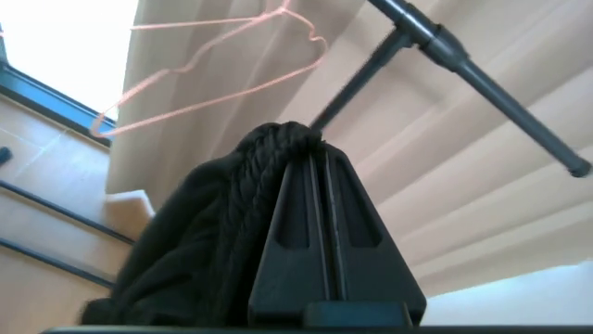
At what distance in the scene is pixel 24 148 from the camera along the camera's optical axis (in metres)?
1.10

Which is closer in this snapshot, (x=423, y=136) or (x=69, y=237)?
(x=423, y=136)

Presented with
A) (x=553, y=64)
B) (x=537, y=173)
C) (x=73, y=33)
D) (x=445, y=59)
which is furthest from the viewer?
(x=73, y=33)

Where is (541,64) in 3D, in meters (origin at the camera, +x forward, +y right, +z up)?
(0.560, 0.459, 0.189)

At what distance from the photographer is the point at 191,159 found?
100.6 centimetres

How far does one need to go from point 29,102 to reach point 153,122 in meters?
0.66

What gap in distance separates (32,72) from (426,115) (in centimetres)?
147.7

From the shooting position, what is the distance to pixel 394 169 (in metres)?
0.81

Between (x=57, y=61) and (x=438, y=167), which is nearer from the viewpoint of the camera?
(x=438, y=167)

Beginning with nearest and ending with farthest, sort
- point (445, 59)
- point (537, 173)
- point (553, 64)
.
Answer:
point (445, 59), point (553, 64), point (537, 173)

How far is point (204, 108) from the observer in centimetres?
81.3

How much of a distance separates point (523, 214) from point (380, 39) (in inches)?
25.88

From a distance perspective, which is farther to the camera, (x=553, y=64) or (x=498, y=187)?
(x=498, y=187)

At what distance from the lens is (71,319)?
939mm

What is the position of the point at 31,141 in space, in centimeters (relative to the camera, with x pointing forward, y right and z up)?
(112.6, -100.9, 9.1)

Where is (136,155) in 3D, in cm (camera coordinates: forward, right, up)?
(104.3, -55.9, 3.6)

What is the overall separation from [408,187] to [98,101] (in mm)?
1277

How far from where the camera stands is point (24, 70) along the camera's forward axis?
46.80 inches

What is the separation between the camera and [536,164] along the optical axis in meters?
0.70

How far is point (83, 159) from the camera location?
3.908ft

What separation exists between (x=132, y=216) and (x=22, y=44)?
30.57 inches

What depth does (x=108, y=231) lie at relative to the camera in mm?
1116

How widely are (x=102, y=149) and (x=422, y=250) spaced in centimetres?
132.8
